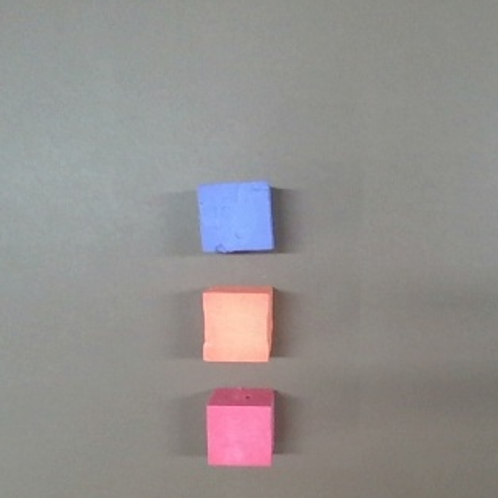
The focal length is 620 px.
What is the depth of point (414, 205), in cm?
59.6
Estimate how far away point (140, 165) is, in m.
0.58
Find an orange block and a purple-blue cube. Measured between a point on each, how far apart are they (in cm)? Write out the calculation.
Orange block: at (240, 322), depth ≈ 56.0 cm
Purple-blue cube: at (237, 218), depth ≈ 53.6 cm
Difference across the image ≈ 9.1 cm
Depth difference = 56.0 - 53.6 = 2.4 cm
Distance = √(difference across the image² + depth difference²) = √(9.1² + 2.4²) = 9.4 cm
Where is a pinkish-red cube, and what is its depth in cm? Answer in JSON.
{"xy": [243, 429], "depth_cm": 57.2}
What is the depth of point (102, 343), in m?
0.61
